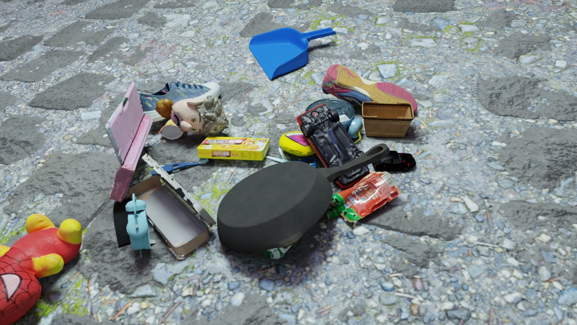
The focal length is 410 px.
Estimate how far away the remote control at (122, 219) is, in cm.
82.9
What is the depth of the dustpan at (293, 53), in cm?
129.4
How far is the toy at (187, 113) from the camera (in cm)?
97.5
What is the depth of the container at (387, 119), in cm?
95.8
